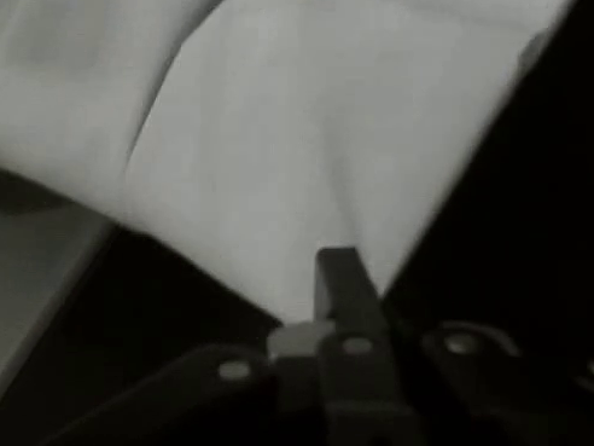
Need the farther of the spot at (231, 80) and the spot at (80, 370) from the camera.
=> the spot at (80, 370)
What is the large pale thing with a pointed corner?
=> It looks like a piece of folded cloth, perhaps a towel.
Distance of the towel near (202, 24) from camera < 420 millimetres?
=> yep
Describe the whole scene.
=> A dim, nearly colourless view shows a large pale sheet of material with folds, lying over a very dark background. Its pointed corner reaches down to a dark gripper at the bottom of the picture. A greyish surface with a straight edge shows at the lower left.
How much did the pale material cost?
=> The photo doesn't show its price, so I can't tell.
